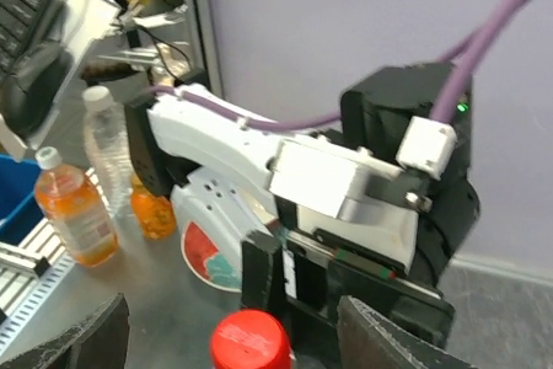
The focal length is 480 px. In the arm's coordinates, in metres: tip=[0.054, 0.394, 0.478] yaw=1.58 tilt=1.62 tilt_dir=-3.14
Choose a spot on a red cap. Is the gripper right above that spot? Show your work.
Red cap: at (251, 351)
Spot straight below the gripper: (241, 364)
Offset right in the picture ~ 0.004 m
Offset up in the picture ~ 0.005 m
Picture right, in the arm's axes = (cos(yaw), sin(yaw)) = (cos(1.58), sin(1.58)) = (-0.009, 1.000)
Picture up, in the arm's axes = (-sin(yaw), cos(yaw)) = (-1.000, -0.009)
Move = offset right * picture right + offset up * picture up = 0.004 * (-0.009, 1.000) + 0.005 * (-1.000, -0.009) = (-0.005, 0.004) m
Goal = tip + move = (0.054, 0.394) + (-0.005, 0.004) = (0.049, 0.398) m
Distance to move = sqrt((-0.005)**2 + 0.004**2) = 0.006 m
Lined up (within 0.02 m)? 0.006 < 0.02, so yes
